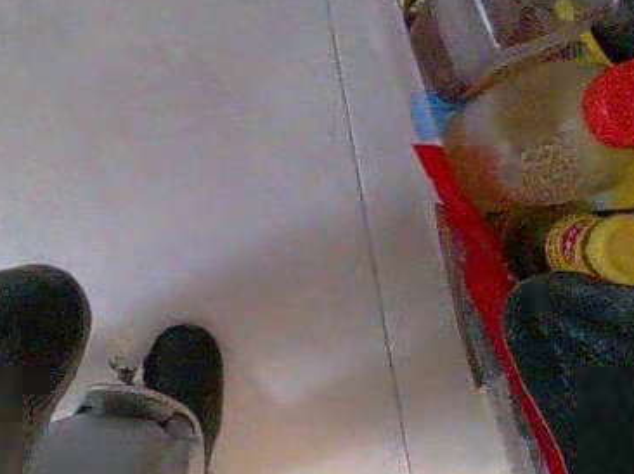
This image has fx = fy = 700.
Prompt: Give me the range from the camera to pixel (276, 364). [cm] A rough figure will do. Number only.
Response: 64

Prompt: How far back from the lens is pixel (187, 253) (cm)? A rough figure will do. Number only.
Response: 64

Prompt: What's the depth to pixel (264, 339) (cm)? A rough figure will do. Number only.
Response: 64

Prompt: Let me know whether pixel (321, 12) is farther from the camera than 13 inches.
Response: yes

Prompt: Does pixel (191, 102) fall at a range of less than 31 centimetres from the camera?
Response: no

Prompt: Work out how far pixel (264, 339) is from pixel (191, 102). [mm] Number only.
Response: 228

